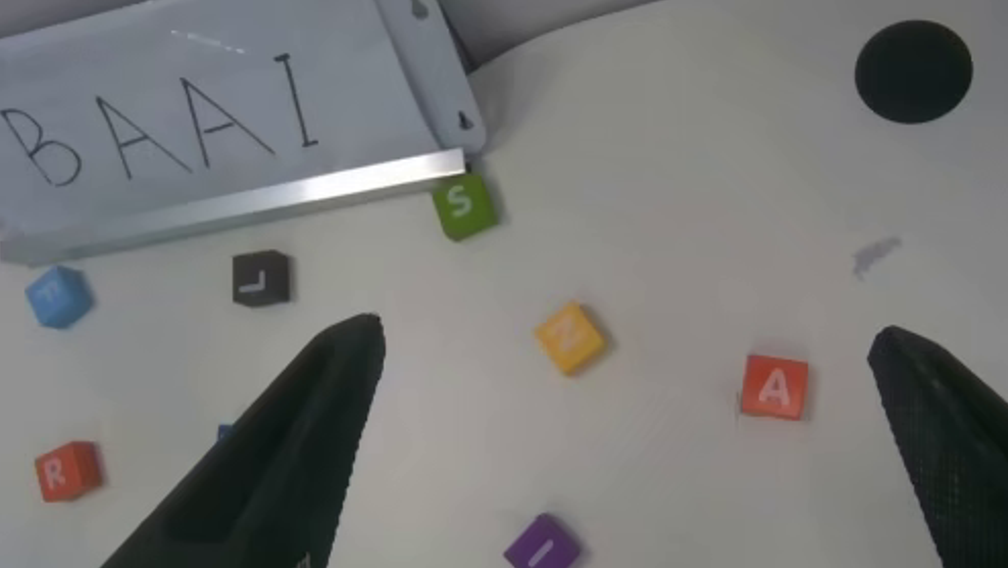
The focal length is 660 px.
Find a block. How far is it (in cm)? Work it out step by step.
Position in the image: (60, 299)
Opposite edges: (47, 271), (72, 322)
Size in pixels = √((72 - 47)² + (322 - 271)²) = 57 px
True size ≈ 3.7 cm
Distance = focal length × true size / size in pixels = 660 × 3.7 / 57 = 42.8 cm
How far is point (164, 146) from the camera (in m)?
0.380
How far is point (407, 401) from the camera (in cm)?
38.9
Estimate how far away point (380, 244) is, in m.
0.404
